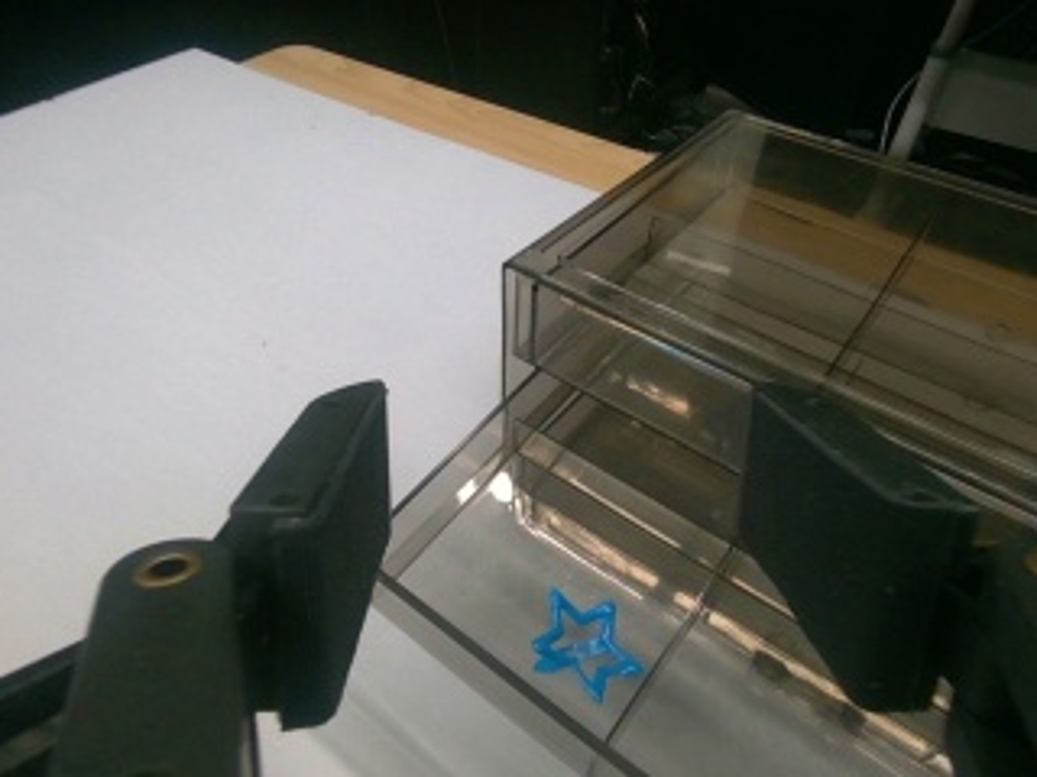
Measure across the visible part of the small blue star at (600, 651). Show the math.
True size ≈ 3.2 cm
Edges: (547, 631), (644, 667)
Size in pixels = sqrt((644 - 547)^2 + (667 - 631)^2) = 103 px
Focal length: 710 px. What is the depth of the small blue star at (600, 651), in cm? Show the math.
Depth = focal length * true size / size in pixels = 710 * 3.2 / 103 = 22.1 cm
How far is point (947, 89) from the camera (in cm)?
129.0
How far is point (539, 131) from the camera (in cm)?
50.6
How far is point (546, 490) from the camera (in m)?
0.253
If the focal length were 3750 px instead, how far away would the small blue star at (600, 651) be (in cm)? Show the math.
Depth = focal length * true size / size in pixels = 3750 * 3.2 / 103 = 116.5 cm
